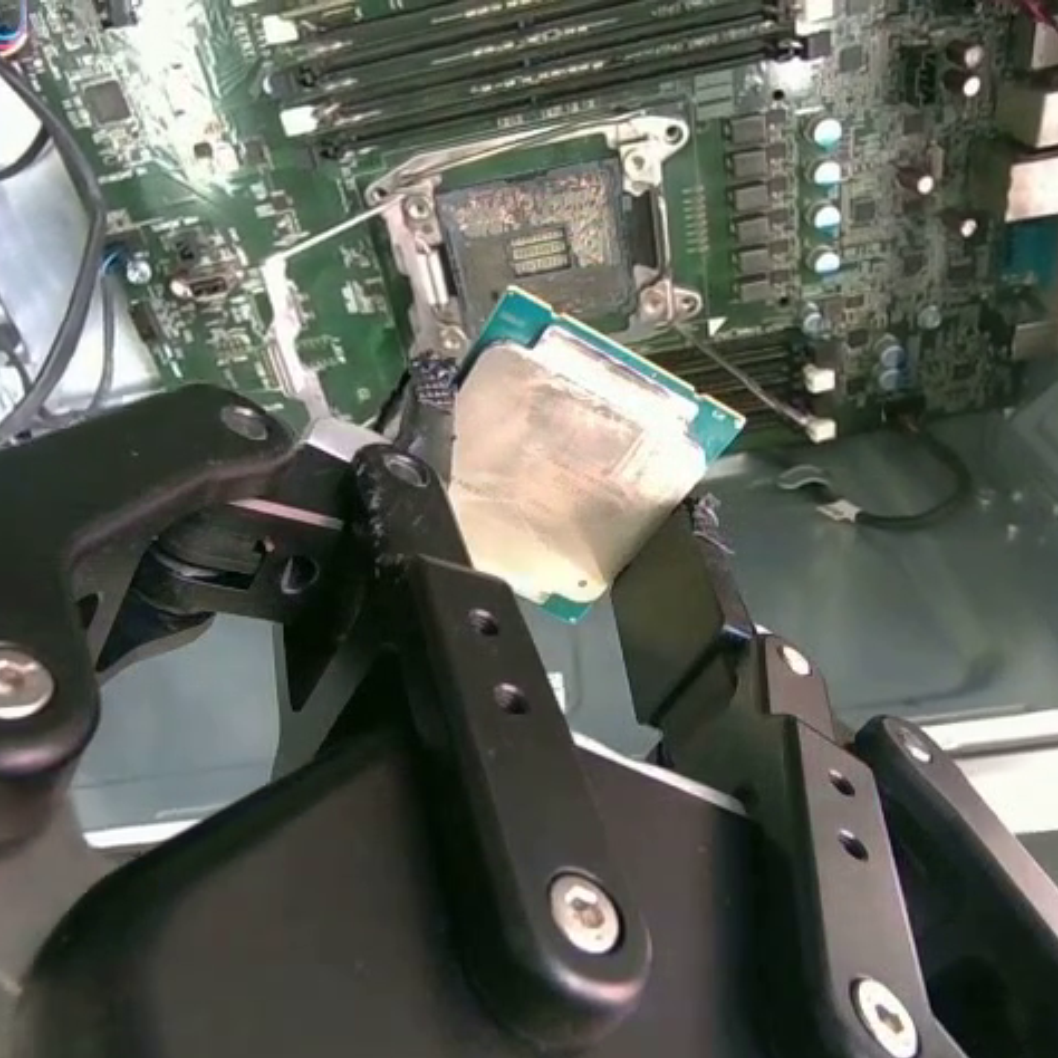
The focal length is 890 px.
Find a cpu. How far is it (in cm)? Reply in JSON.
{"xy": [576, 469], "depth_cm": 14.5}
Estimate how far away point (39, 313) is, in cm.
32.3
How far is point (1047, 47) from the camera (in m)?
0.242
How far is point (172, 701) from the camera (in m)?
0.288
